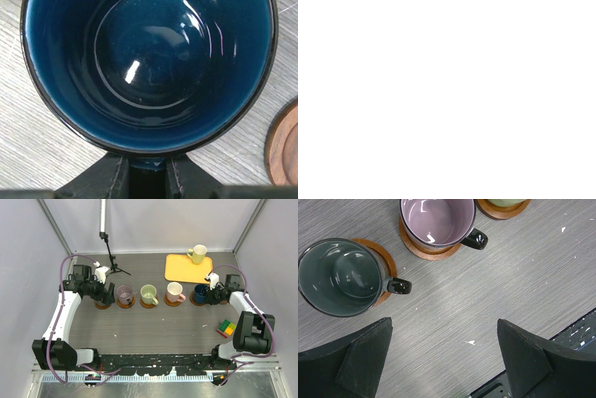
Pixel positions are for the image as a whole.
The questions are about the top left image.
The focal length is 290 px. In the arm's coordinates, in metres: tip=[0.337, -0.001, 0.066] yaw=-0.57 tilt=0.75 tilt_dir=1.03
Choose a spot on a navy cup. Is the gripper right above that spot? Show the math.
Navy cup: pixel (148, 44)
Spot straight below the gripper: (148, 142)
Error right in the image ≈ 0.001 m
Error up in the image ≈ 0.049 m
Image right, in the arm's axes = (cos(yaw), sin(yaw)) = (cos(-0.57), sin(-0.57)) = (0.842, -0.540)
Image up, in the arm's axes = (-sin(yaw), cos(yaw)) = (0.540, 0.842)
Move = error right × image right + error up × image up = 0.001 × (0.842, -0.540) + 0.049 × (0.540, 0.842) = (0.027, 0.041) m
New position = tip + move = (0.337, -0.001) + (0.027, 0.041) = (0.364, 0.040) m
Distance to move = √(0.027² + 0.041²) = 0.049 m
Lined up (within 0.02 m)? 0.049 ≥ 0.02, so no
